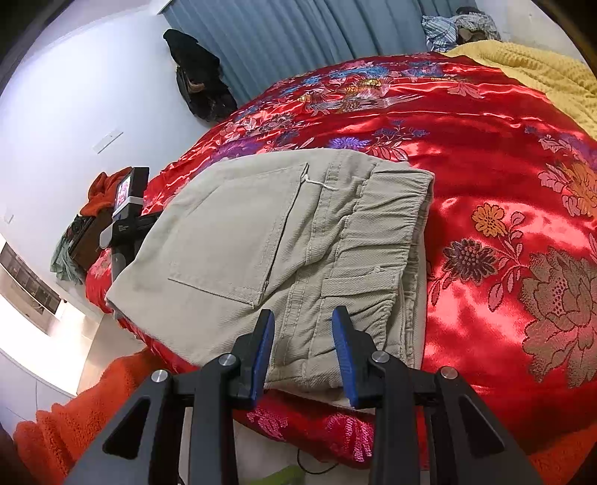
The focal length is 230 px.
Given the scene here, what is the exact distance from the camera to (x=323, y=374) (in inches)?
4.12

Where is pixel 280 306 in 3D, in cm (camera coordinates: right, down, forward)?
(-1.3, 2.9, 13.3)

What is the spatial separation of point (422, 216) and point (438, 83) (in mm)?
515

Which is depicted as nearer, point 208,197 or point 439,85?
point 208,197

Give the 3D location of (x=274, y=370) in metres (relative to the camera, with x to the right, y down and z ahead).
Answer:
(-0.015, 0.063, 0.116)

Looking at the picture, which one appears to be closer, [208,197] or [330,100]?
[208,197]

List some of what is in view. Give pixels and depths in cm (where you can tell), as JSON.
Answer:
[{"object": "red satin bedspread", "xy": [485, 157], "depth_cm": 16.2}, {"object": "beige pants", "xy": [283, 238], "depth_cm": 15.3}, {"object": "orange fleece", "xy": [93, 402]}, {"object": "small screen", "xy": [124, 192], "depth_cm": 25.3}, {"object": "yellow knit blanket", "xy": [540, 71]}]

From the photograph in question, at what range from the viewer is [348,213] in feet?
0.473

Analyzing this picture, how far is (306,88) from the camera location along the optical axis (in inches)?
26.68

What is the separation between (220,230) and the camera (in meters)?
0.185

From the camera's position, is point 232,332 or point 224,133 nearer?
point 232,332

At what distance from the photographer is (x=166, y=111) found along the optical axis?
1.718m

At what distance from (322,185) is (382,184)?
1.69 inches

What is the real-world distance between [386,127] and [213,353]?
326 mm

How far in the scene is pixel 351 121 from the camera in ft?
1.048

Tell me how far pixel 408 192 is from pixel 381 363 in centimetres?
10.7

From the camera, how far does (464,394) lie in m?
0.052

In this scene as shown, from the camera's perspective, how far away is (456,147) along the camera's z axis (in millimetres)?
187
